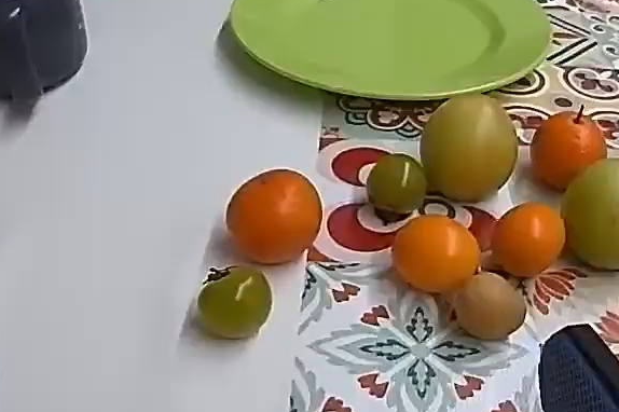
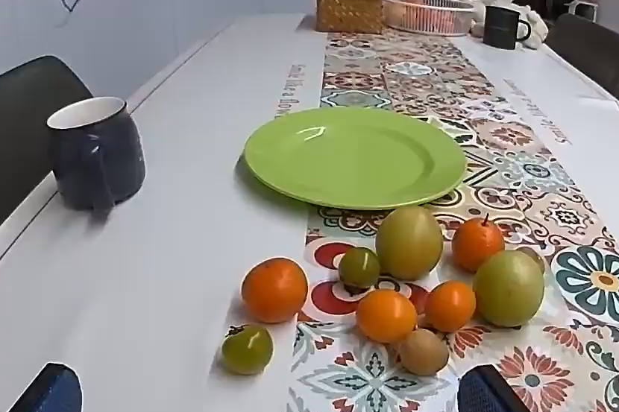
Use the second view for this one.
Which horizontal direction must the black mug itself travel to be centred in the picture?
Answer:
right
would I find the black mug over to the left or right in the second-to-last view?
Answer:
left
